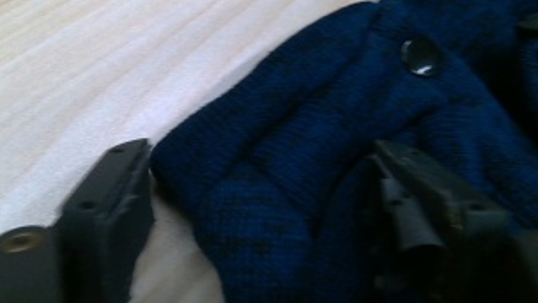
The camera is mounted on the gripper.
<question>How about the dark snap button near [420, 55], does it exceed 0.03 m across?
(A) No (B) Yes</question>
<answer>(A) No</answer>
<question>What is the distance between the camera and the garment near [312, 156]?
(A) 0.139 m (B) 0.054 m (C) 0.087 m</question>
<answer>(C) 0.087 m</answer>
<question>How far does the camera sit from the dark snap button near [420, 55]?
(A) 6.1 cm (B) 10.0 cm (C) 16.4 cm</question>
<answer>(B) 10.0 cm</answer>
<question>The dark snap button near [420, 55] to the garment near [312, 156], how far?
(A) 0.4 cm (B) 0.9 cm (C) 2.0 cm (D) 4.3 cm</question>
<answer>(D) 4.3 cm</answer>
